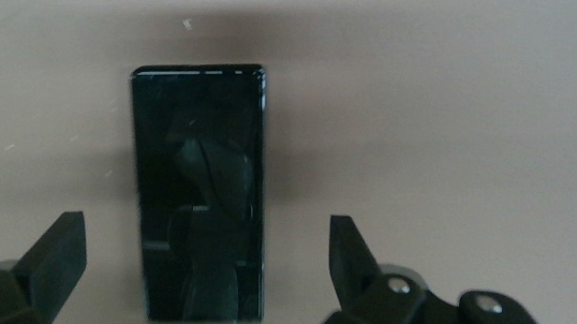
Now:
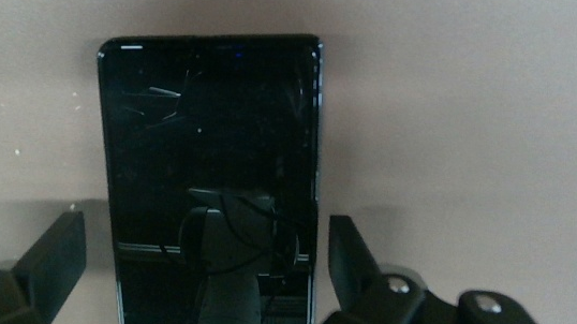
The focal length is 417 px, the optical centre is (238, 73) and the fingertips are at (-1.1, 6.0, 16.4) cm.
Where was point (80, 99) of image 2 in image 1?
[115, 92]
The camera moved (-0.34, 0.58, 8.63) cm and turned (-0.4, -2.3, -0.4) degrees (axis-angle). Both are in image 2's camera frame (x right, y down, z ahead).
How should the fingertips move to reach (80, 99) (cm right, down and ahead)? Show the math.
Same point in image 1: (115, 92)
Lens distortion: small
Corrected for the turn = (115, 92) rotated by (0.4, 2.3, 0.4) degrees = (133, 88)
Parallax in x = 133 - 80 = 53 px
Pixels from centre = 133 - 238 = -105 px
Depth = (focal length * move right - pixels from centre * move ahead) / parallax = (417 * (-0.34) - (-105) * 8.63) / 53 = (-141.78 - (-906.15)) / 53 = 764.37 / 53 = 14.4 cm
Right of the camera = (x - centre x) * depth / focal length = (80 - 238) * 14.4 / 417 = -5.5 cm
Down from the camera = (y - centre y) * depth / focal length = (99 - 73) * 14.4 / 417 = 0.9 cm
From the fingertips = (right, down, depth) - fingertips = (-5.5, 0.9, 14.4) - (-1.1, 6.0, 16.4) = (-4.4, -5.1, -2.0) cm
Between the fingers? no
